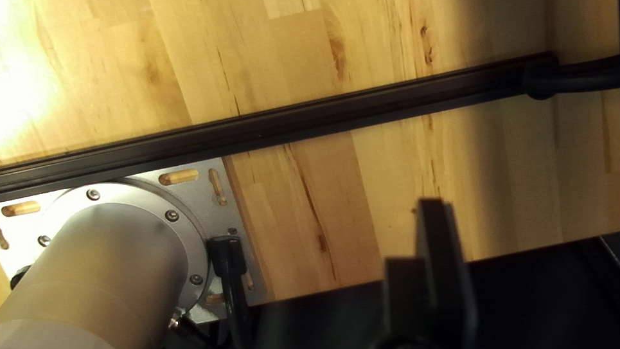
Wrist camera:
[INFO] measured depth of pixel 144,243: 45 cm
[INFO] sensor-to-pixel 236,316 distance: 53 cm
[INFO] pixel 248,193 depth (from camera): 51 cm
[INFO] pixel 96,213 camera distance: 47 cm
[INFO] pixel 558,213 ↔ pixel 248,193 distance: 23 cm
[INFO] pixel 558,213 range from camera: 50 cm
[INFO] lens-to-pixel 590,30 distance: 45 cm
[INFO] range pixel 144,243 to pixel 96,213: 5 cm
